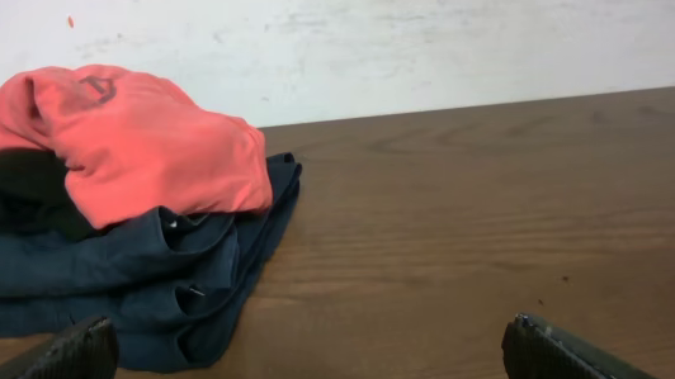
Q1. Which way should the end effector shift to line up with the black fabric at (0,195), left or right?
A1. Left.

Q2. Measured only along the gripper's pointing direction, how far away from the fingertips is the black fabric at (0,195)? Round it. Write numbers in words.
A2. Twenty centimetres.

